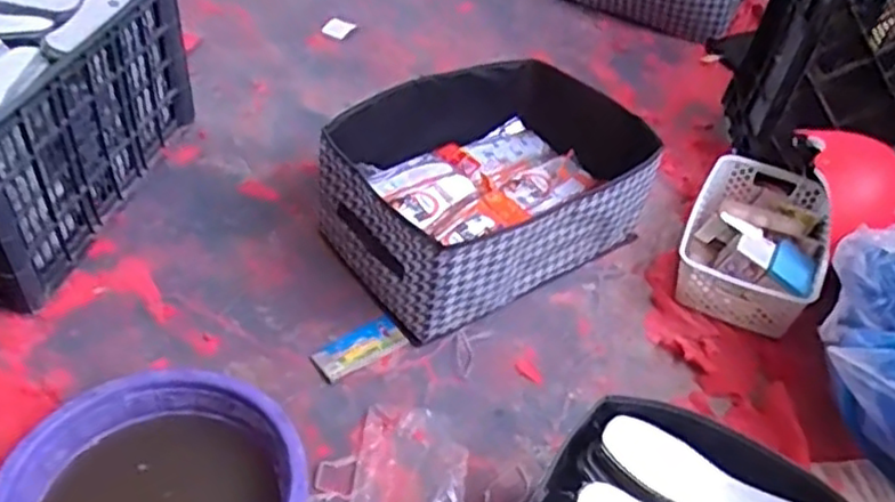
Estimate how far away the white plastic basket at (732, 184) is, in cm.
120.2
